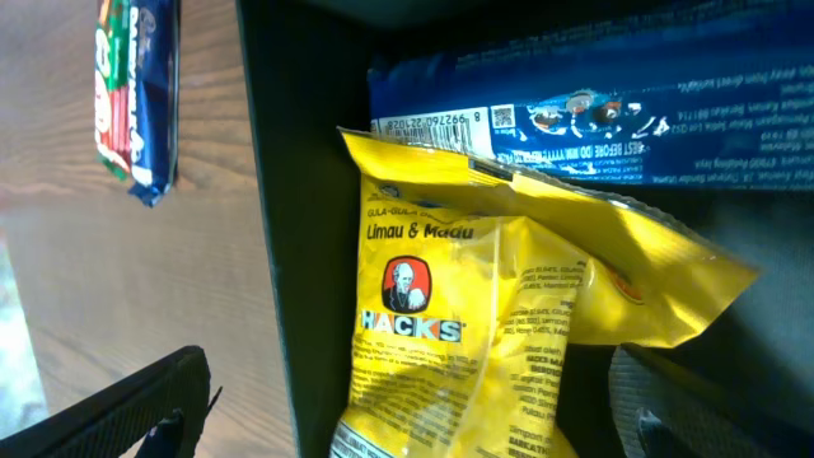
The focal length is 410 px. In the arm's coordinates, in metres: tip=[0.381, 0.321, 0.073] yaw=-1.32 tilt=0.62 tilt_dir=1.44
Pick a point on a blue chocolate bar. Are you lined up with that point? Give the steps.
Blue chocolate bar: at (659, 97)
Spot straight below the gripper: (447, 341)
Error right in the picture ≈ 0.041 m
Error up in the picture ≈ 0.064 m
Picture right, in the arm's axes = (cos(yaw), sin(yaw)) = (cos(-1.32), sin(-1.32)) = (0.248, -0.969)
Picture up, in the arm's axes = (-sin(yaw), cos(yaw)) = (0.969, 0.248)
Move = error right × picture right + error up × picture up = 0.041 × (0.248, -0.969) + 0.064 × (0.969, 0.248) = (0.072, -0.024) m
Target = tip + move = (0.381, 0.321) + (0.072, -0.024) = (0.453, 0.297) m
Length of the move = √(0.072² + (-0.024)²) = 0.076 m
Lined up (within 0.02 m)? 0.076 ≥ 0.02, so no
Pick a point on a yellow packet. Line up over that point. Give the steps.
Yellow packet: at (490, 286)
Spot straight below the gripper: (447, 341)
Error right in the picture ≈ 0.009 m
Error up in the picture ≈ 0.016 m
Picture right, in the arm's axes = (cos(yaw), sin(yaw)) = (cos(-1.32), sin(-1.32)) = (0.248, -0.969)
Picture up, in the arm's axes = (-sin(yaw), cos(yaw)) = (0.969, 0.248)
Move = error right × picture right + error up × picture up = 0.009 × (0.248, -0.969) + 0.016 × (0.969, 0.248) = (0.018, -0.005) m
Target = tip + move = (0.381, 0.321) + (0.018, -0.005) = (0.399, 0.316) m
Length of the move = √(0.018² + (-0.005)²) = 0.019 m
Already lined up (within 0.02 m)? 0.019 < 0.02, so yes
